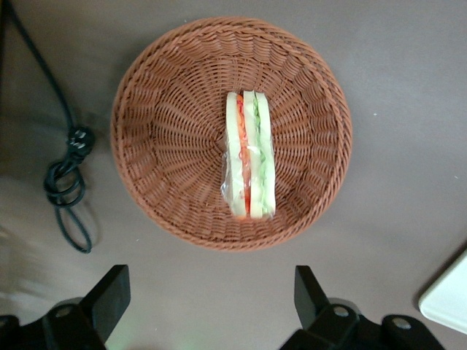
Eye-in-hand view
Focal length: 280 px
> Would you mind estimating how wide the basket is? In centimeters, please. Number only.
28.8
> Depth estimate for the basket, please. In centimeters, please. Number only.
37.6
